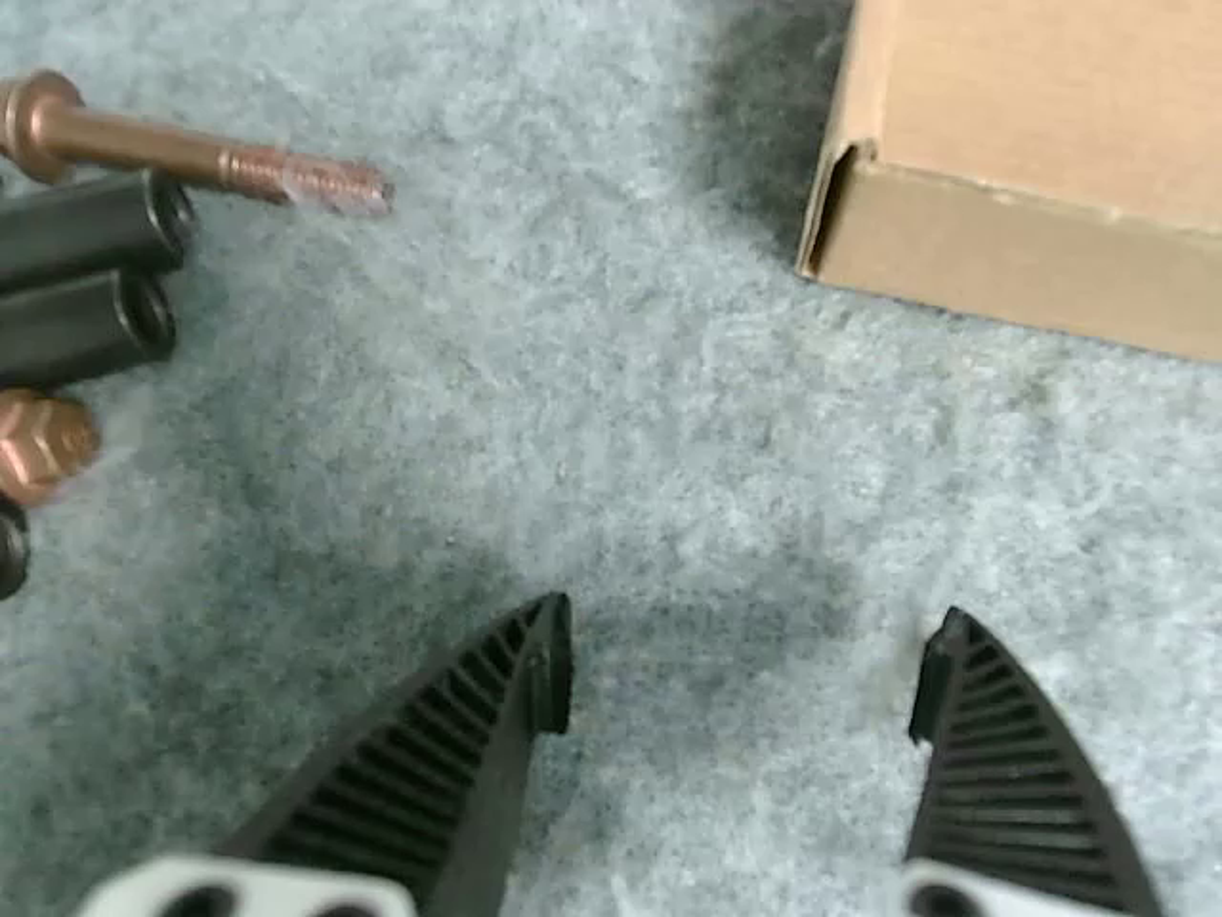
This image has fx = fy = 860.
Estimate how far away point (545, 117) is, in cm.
15.9
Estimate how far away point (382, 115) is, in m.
0.161
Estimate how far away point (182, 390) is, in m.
0.150
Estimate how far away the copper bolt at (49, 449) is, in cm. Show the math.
True size ≈ 1.5 cm
Opposite edges: (49, 400), (49, 495)
Size in the image = 495 − 400 = 95 px
Depth = focal length × true size ÷ size in the image = 860 × 1.5 ÷ 95 = 13.6 cm
